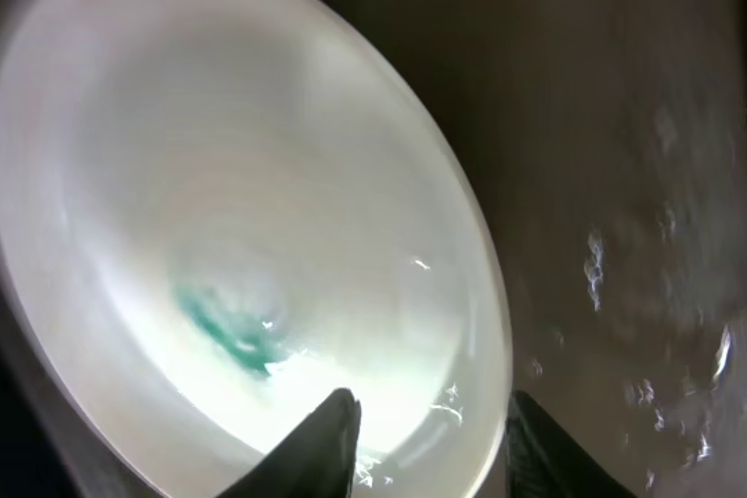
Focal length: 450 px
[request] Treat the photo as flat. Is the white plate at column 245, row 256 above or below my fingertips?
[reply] above
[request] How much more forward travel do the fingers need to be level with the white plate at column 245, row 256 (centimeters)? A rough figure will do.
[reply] around 6 centimeters
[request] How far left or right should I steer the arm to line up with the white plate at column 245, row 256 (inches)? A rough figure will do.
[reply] 2 inches left
